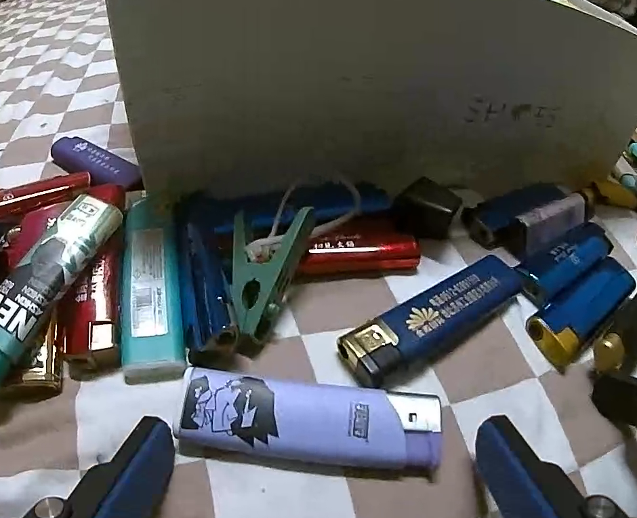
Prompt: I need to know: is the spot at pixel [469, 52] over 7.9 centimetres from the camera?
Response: yes

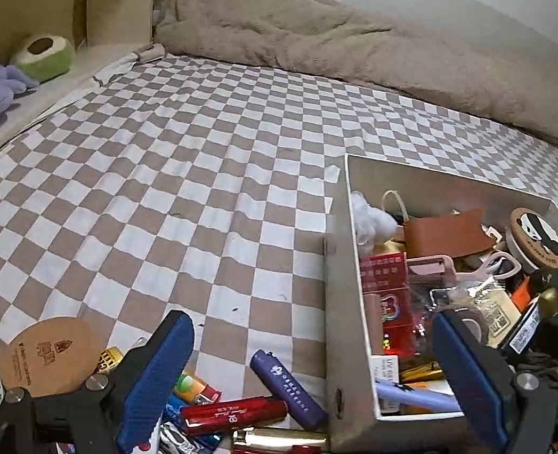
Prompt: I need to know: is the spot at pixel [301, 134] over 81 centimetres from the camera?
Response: no

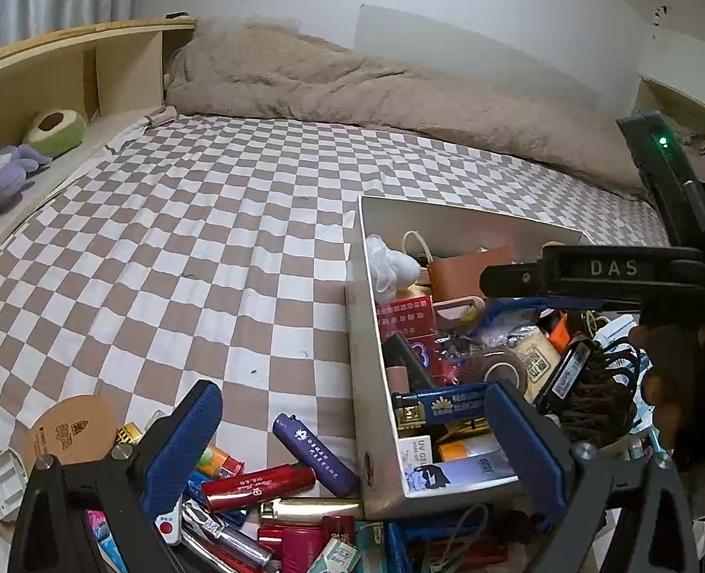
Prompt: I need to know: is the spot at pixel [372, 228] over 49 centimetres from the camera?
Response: no

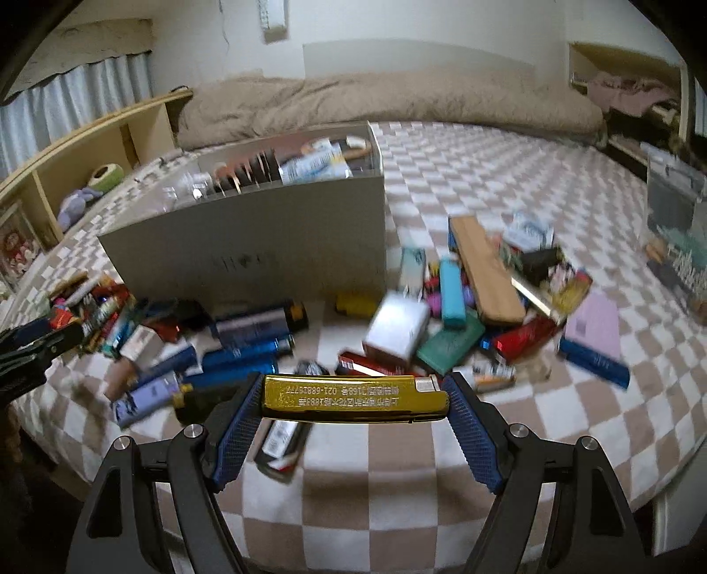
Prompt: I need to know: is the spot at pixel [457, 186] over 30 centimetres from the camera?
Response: yes

